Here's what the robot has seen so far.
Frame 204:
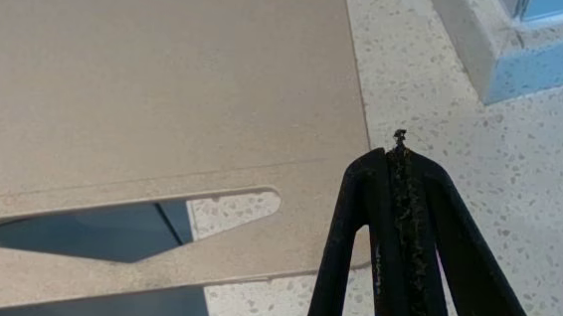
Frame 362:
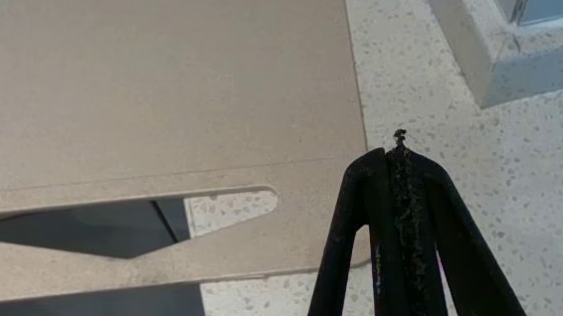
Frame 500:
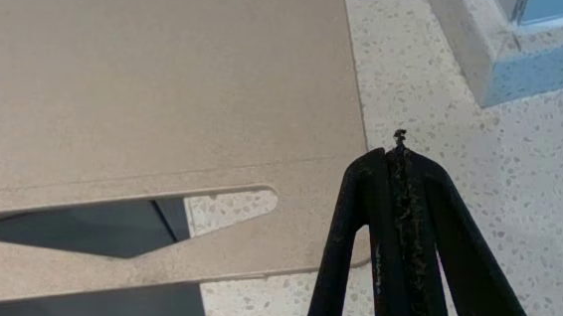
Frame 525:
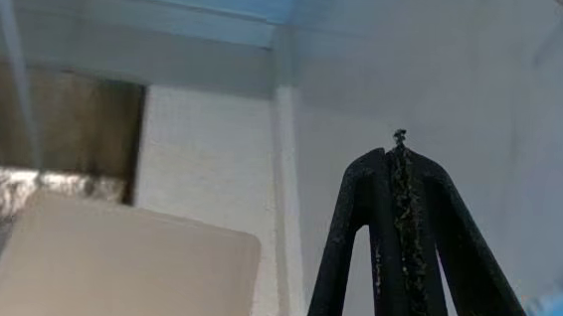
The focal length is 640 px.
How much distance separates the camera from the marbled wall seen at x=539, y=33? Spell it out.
Thirteen inches
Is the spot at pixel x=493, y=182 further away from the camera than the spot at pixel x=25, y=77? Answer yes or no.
No
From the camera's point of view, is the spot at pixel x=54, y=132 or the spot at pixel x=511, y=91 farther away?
The spot at pixel x=54, y=132
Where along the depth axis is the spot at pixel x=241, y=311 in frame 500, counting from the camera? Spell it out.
Twelve inches
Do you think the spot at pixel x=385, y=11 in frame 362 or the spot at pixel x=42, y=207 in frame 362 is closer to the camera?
The spot at pixel x=42, y=207 in frame 362
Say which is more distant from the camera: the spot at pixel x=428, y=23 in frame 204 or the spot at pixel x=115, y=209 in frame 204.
The spot at pixel x=428, y=23 in frame 204
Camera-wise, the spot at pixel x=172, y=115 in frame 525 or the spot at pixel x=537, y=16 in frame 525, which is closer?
The spot at pixel x=537, y=16 in frame 525
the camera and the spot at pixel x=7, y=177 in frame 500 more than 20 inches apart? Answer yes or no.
No
